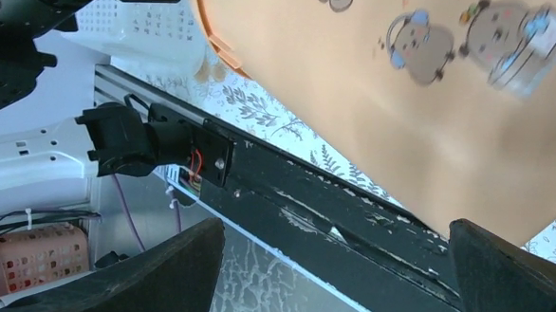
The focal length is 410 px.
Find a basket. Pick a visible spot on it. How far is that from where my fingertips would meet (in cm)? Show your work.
Where the fingertips would meet: pixel (335, 227), depth ≈ 14.9 cm
Basket: pixel (36, 256), depth ≈ 78.2 cm
Forward = object depth - fingertip depth = 78.2 - 14.9 = 63.3 cm
Right of the fingertips ≈ -58.0 cm
Down from the fingertips ≈ 13.6 cm
Distance = sqrt(forward^2 + right^2 + down^2) = sqrt(63.3^2 + (-58.0)^2 + 13.6^2) = 86.9 cm
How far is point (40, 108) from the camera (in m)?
0.721
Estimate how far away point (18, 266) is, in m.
0.756
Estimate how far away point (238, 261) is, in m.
0.587
